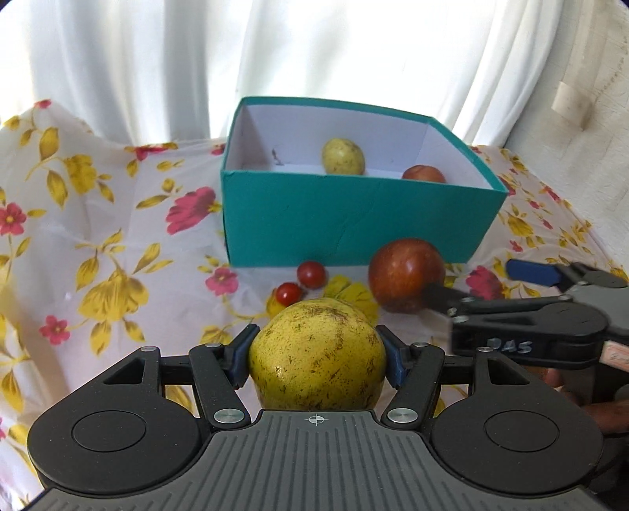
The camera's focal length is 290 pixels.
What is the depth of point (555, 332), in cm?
9.6
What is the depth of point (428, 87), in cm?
49.9
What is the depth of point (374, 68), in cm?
45.2
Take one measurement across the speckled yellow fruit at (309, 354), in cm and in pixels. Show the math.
Physical span ≈ 5.4 cm
Opposite edges: (248, 355), (385, 353)
Span in pixels = √((385 - 248)² + (355 - 353)²) = 137 px
